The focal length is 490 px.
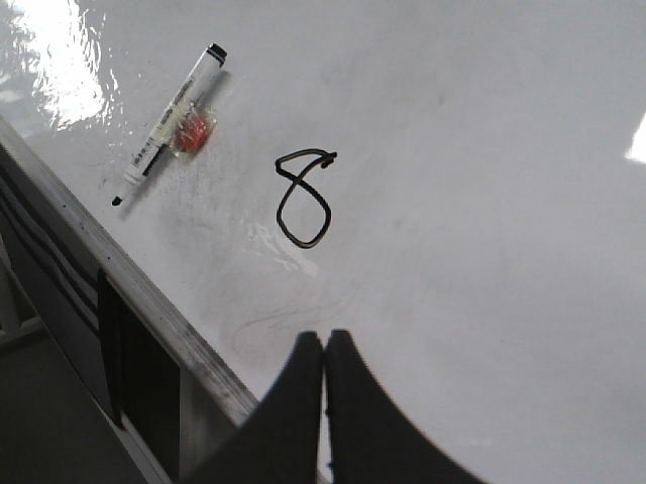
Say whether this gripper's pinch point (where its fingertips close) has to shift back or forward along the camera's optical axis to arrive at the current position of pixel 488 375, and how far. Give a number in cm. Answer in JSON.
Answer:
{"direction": "forward", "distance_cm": 12.3}

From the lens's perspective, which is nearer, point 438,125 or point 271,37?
point 438,125

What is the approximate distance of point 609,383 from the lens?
218 mm

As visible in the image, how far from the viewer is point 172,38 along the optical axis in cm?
41.6

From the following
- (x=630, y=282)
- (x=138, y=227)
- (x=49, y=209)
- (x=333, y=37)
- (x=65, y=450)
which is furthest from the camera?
(x=65, y=450)

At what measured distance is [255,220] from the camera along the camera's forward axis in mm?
327

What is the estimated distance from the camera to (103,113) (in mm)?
428

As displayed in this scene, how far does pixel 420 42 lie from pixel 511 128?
8.5cm

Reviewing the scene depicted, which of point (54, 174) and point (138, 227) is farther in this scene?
point (54, 174)

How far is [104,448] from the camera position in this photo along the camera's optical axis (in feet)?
3.60

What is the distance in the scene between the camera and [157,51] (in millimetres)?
420

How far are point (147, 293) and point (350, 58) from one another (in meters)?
0.21

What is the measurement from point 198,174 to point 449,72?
18.7 cm

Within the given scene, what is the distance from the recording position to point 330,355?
9.7 centimetres

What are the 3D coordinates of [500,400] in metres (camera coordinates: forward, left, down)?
(0.235, -0.082, 0.080)

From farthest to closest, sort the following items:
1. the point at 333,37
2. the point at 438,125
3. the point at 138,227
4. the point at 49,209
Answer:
1. the point at 49,209
2. the point at 138,227
3. the point at 333,37
4. the point at 438,125

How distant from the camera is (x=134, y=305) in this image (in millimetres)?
344

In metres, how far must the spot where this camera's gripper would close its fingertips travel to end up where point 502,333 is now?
0.15

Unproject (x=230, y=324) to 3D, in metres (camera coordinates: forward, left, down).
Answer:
(0.312, 0.061, 0.058)

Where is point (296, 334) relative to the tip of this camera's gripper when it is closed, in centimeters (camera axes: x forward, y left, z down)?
(17.3, 1.9, 2.9)

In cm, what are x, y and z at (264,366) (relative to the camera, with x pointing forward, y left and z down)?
(29.4, 3.7, 8.0)

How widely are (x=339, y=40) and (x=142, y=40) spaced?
0.20 m

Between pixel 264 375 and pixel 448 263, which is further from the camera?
pixel 264 375

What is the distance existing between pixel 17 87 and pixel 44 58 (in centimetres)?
4.1

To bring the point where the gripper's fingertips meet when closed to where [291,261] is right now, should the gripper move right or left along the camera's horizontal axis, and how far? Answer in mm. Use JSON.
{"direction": "left", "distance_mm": 23}

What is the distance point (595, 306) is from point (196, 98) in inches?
11.91

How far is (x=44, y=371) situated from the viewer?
1220 mm
